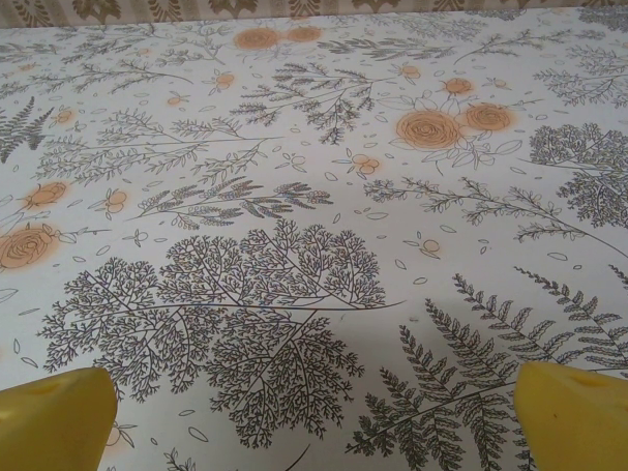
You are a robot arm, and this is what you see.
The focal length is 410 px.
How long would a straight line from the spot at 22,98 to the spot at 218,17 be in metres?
The segment joining the spot at 22,98 and the spot at 218,17 has a length of 0.203 meters.
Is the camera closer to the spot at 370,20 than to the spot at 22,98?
No
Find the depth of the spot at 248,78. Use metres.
The camera sees the spot at 248,78 at a depth of 0.305 meters.
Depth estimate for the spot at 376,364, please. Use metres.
Measured from the camera, the spot at 376,364 is 0.164 meters away.
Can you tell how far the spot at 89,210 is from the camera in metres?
Relative to the camera, the spot at 89,210 sits at a depth of 0.226 meters.
